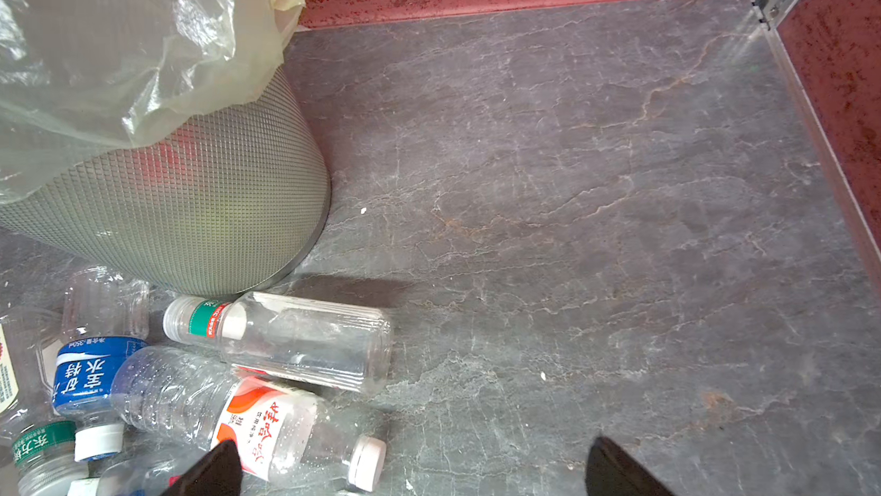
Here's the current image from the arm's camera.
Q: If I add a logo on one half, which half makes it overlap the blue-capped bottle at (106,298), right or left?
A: left
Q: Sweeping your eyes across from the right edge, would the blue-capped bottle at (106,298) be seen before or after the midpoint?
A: after
